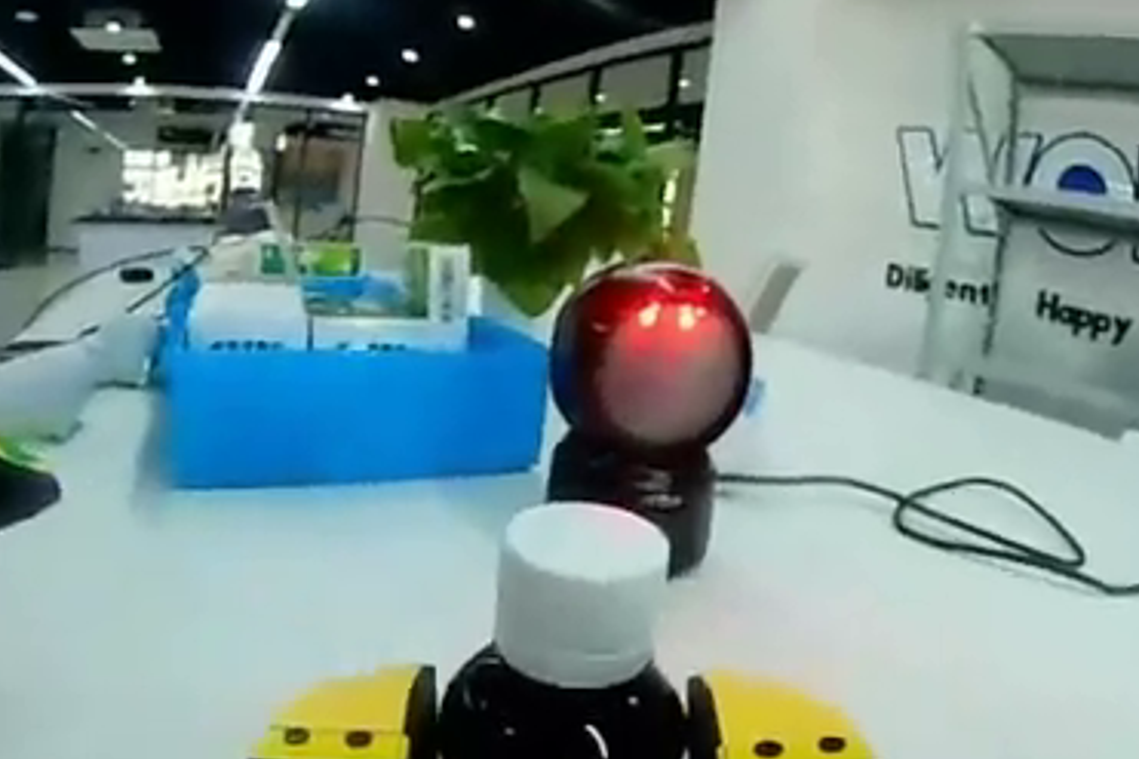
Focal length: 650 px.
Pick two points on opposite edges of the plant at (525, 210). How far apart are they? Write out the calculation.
Physical size ≈ 26.8 cm
Opposite edges: (414, 217), (669, 201)
Size in pixels = √((669 − 414)² + (217 − 201)²) = 256 px
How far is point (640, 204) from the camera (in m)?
0.662
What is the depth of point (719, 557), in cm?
30.8
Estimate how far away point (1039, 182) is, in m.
1.964
